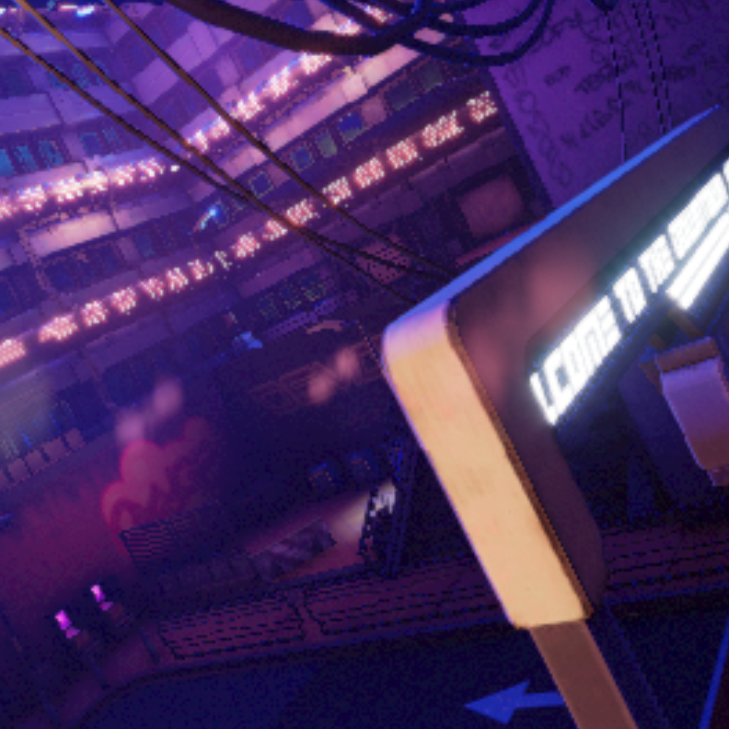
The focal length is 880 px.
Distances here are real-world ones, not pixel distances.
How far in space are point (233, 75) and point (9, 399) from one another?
16.1 meters

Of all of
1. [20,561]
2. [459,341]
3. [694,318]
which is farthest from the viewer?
[20,561]

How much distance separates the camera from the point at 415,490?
2384 centimetres

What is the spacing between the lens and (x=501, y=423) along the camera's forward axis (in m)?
2.60

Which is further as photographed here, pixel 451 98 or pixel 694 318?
pixel 451 98

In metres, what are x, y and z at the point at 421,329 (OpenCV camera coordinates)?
(0.15, -0.10, 2.64)

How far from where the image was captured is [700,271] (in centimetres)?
505

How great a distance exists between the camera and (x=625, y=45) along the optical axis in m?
17.0

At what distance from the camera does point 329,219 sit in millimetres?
36465

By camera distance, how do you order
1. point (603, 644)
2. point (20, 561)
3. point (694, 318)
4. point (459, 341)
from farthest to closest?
point (20, 561) → point (694, 318) → point (603, 644) → point (459, 341)

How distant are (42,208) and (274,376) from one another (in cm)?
1077

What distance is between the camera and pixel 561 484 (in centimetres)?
278

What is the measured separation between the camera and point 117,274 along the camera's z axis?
34.2 m

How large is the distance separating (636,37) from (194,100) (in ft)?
81.4

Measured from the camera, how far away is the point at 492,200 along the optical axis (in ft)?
109

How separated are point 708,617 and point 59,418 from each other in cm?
2303

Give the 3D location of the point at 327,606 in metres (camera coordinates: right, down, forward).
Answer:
(-1.05, 6.13, 22.17)

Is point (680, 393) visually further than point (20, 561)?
No

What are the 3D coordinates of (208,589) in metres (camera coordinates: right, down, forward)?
(-5.06, 7.18, 27.40)

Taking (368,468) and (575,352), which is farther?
(368,468)

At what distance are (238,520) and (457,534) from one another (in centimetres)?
1419

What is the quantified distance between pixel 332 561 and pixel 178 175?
2078cm

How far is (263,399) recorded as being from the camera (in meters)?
34.9
